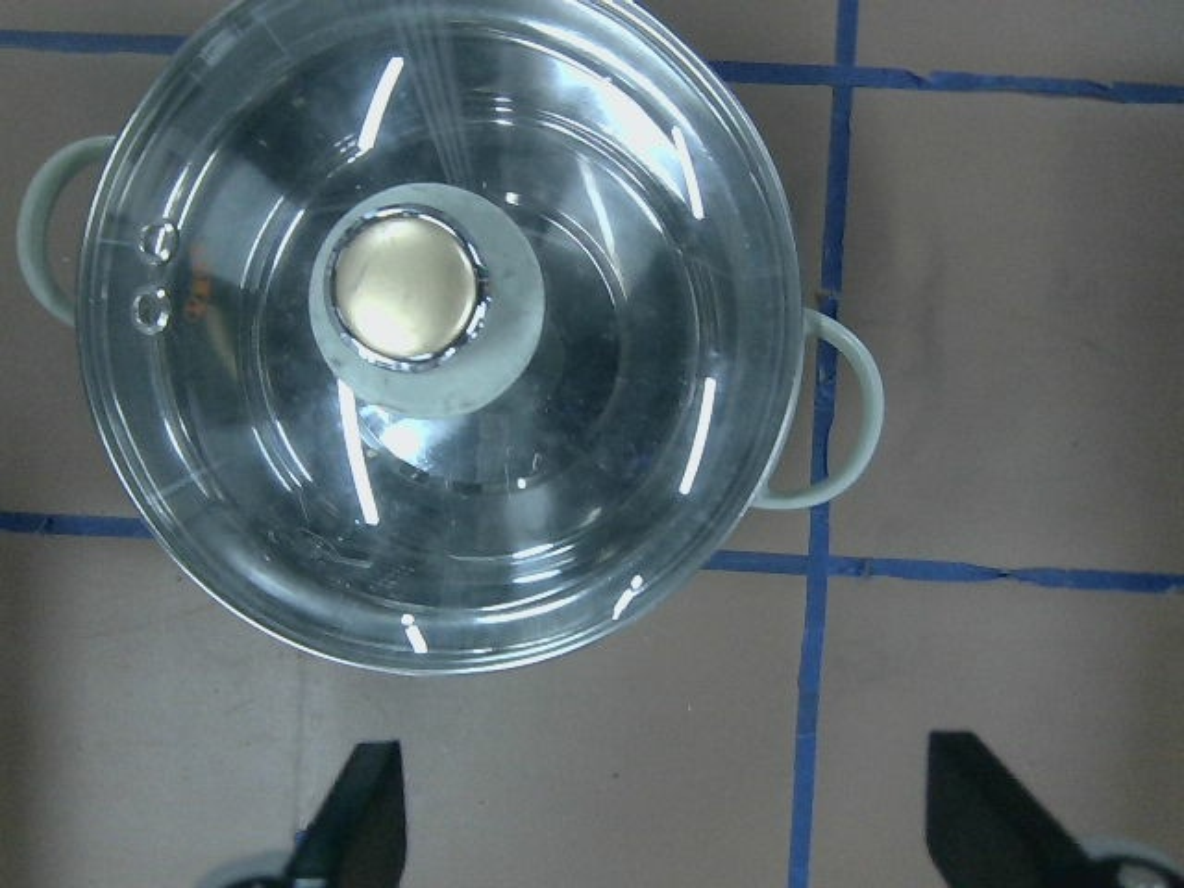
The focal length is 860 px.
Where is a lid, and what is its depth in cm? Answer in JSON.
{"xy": [441, 313], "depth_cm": 22.6}
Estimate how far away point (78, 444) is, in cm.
42.4
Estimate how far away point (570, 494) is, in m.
0.363
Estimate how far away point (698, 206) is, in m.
0.316
